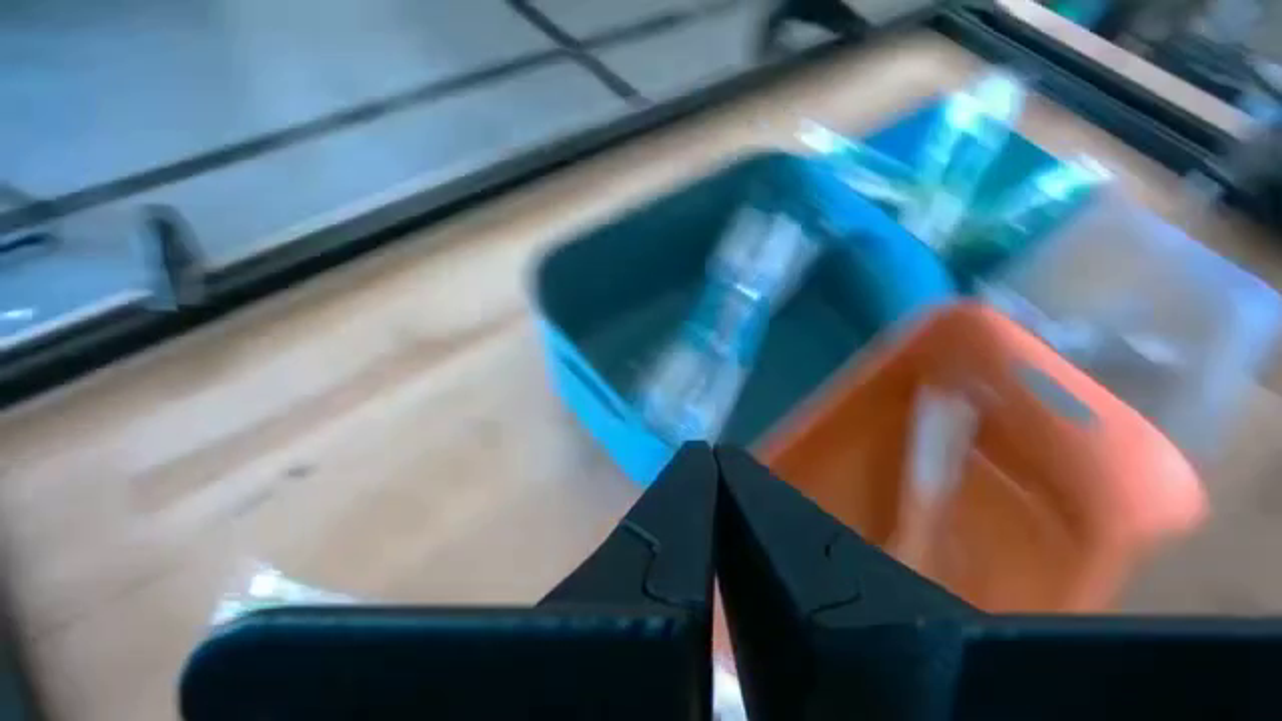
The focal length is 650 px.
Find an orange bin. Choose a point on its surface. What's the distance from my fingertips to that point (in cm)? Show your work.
Where the fingertips would meet: at (704, 479), depth ≈ 11.0 cm
Orange bin: at (1070, 491), depth ≈ 34.0 cm
Ahead = object depth - fingertip depth = 34.0 - 11.0 = 23.0 cm
Right of the fingertips ≈ 21.5 cm
Down from the fingertips ≈ 4.8 cm
Straight-line distance = √(ahead² + right² + down²) = √(23.0² + 21.5² + 4.8²) = 31.8 cm
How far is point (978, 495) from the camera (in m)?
0.353
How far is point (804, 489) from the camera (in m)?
0.340
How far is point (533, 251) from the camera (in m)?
0.422
